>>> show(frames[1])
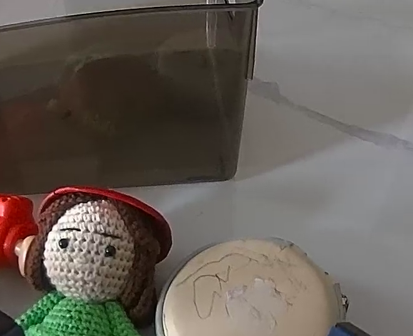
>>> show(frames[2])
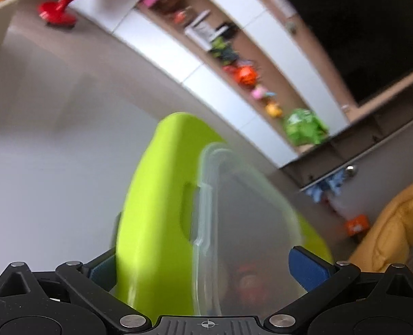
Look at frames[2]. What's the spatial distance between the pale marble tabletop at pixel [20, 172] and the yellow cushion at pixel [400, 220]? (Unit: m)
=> Just about 1.388 meters.
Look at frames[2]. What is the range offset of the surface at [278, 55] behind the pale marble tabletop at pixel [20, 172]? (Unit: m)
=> 1.226 meters.
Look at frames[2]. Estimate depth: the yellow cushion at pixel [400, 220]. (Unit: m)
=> 0.960 meters from the camera.
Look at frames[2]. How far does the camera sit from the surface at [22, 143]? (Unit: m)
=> I'd say 0.237 meters.
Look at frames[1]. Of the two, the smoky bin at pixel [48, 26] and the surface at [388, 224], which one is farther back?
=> The surface at [388, 224].
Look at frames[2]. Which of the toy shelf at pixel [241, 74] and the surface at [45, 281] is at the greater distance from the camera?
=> That would be the toy shelf at pixel [241, 74].
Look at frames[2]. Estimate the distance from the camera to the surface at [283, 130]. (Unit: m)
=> It's roughly 1.930 meters from the lens.
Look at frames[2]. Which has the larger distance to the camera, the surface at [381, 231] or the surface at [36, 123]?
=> The surface at [381, 231] is more distant.
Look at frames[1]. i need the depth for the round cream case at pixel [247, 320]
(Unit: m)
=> Maybe 0.223 meters.
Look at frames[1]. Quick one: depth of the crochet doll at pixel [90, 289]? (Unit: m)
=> It's roughly 0.228 meters from the lens.
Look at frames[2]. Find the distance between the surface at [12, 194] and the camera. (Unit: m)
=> Around 0.202 meters.
